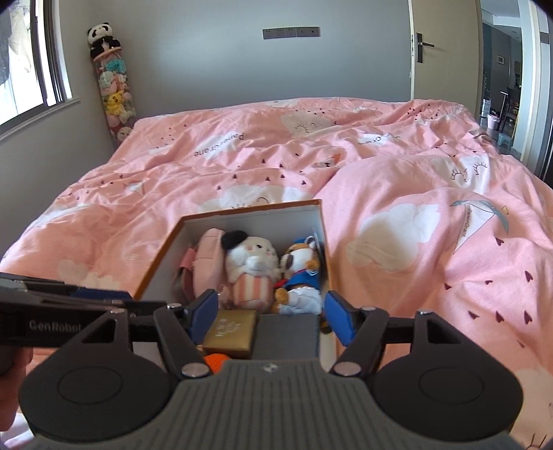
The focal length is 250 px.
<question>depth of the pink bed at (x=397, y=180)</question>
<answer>Looks like 43.7 cm.</answer>
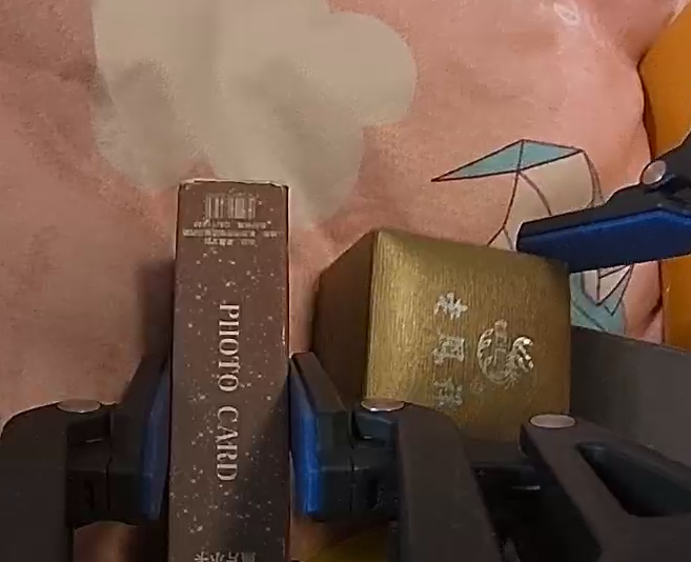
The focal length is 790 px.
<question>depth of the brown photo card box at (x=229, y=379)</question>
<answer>Looks like 14.8 cm.</answer>
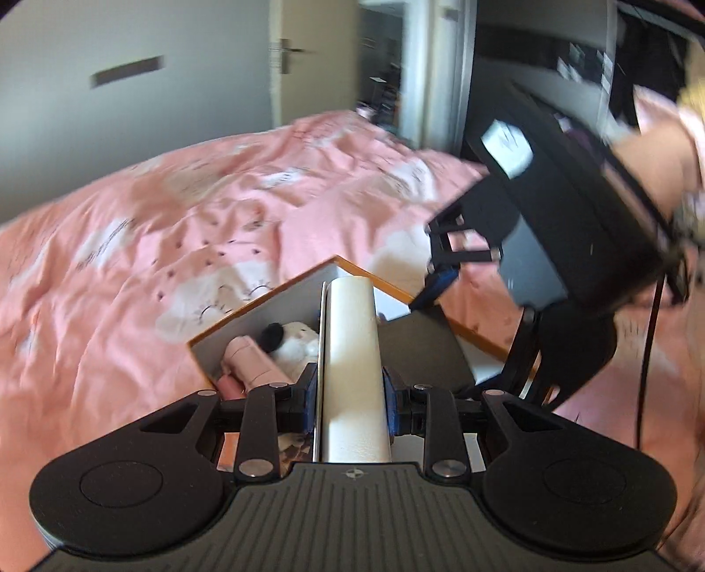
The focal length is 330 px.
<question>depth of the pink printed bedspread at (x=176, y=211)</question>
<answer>Looks like 71.4 cm.</answer>
